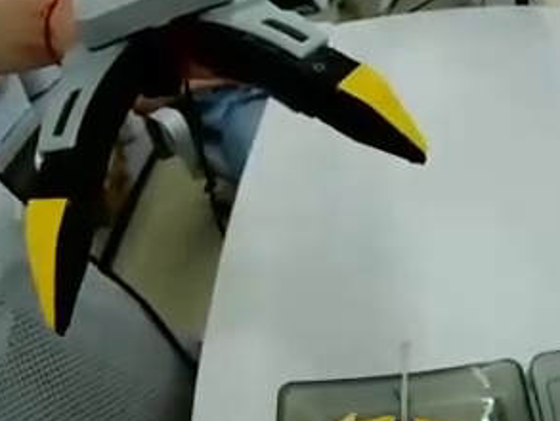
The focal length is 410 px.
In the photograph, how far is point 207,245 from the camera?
1455 millimetres

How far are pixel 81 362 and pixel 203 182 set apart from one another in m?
1.558

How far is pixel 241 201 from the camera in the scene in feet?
1.192

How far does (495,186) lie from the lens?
0.912 ft

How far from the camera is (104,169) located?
6.56 inches

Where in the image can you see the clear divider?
(404, 381)

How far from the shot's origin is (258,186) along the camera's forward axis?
371 millimetres

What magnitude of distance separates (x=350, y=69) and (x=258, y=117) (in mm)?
889

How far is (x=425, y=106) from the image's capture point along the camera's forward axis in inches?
15.07

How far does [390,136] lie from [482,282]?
0.130m

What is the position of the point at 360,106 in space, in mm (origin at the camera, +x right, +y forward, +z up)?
(31, 158, 42)

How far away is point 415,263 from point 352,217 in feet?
0.220

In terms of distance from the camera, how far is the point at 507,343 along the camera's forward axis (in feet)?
0.630

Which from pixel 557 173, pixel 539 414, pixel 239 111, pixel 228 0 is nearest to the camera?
pixel 539 414

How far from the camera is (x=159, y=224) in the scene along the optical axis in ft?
5.458

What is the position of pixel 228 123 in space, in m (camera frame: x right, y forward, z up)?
(-0.145, 1.062, 0.228)

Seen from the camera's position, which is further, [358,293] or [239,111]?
[239,111]

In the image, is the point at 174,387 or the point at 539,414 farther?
the point at 174,387
